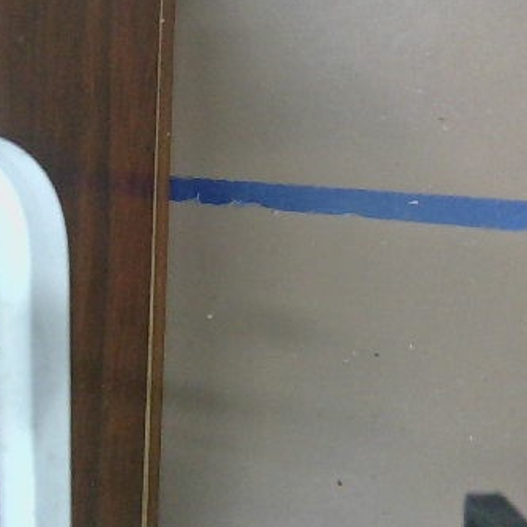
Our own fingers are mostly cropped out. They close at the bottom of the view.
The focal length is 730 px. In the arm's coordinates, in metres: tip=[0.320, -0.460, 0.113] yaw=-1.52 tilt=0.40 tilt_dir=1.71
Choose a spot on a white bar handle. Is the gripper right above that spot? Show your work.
White bar handle: at (29, 340)
Going straight down, the gripper lands at: (337, 370)
Gap right in the image ≈ -0.021 m
Gap up in the image ≈ 0.048 m
Image right, in the arm's axes = (cos(yaw), sin(yaw)) = (cos(-1.52), sin(-1.52)) = (0.051, -0.999)
Image up, in the arm's axes = (-sin(yaw), cos(yaw)) = (0.999, 0.051)
Move = gap right · image right + gap up · image up = -0.021 · (0.051, -0.999) + 0.048 · (0.999, 0.051) = (0.047, 0.023) m
Goal = tip + move = (0.320, -0.460) + (0.047, 0.023) = (0.367, -0.437) m
Distance to move = √(0.047² + 0.023²) = 0.052 m
Lined up (within 0.02 m)? 0.052 ≥ 0.02, so no
